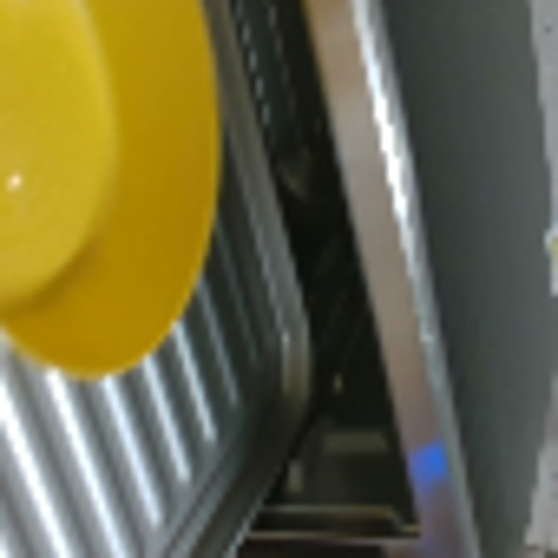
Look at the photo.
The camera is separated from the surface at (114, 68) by 12.6 inches.
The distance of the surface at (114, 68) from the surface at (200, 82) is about 1.3 inches.
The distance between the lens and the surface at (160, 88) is 12.5 inches.
